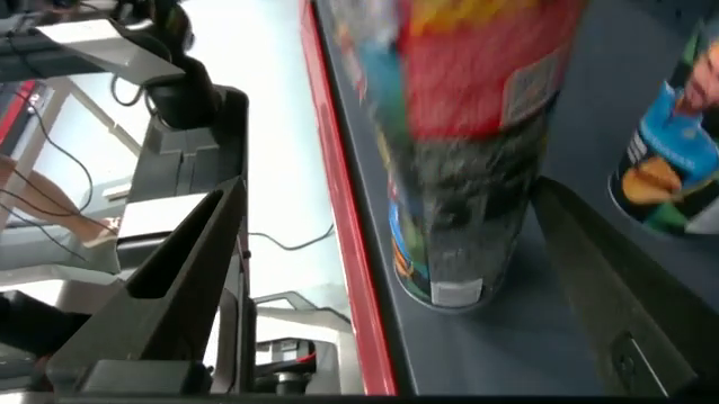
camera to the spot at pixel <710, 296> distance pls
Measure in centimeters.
20.2 centimeters
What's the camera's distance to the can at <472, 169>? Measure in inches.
4.5 inches
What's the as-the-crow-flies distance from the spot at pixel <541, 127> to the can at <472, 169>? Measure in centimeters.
2.2 centimeters
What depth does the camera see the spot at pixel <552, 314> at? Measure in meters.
0.212 meters
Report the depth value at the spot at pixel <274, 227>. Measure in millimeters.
1419 millimeters
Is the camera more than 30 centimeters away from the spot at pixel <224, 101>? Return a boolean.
true
